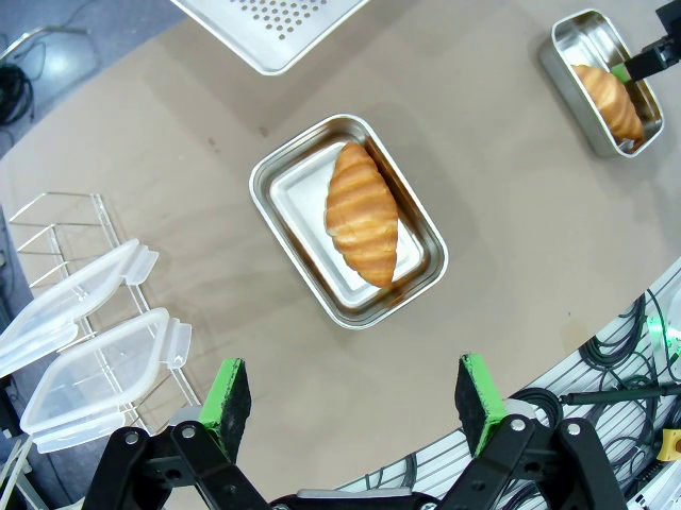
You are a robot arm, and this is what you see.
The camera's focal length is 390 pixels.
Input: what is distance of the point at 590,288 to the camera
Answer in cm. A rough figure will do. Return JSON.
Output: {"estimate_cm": 42}
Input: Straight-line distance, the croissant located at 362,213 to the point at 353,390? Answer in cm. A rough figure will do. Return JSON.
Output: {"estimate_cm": 20}
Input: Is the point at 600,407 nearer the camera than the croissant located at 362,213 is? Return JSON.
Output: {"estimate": false}
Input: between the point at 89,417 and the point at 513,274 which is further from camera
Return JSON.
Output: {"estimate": "point at 513,274"}
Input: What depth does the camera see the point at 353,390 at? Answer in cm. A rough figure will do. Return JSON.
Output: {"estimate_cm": 41}
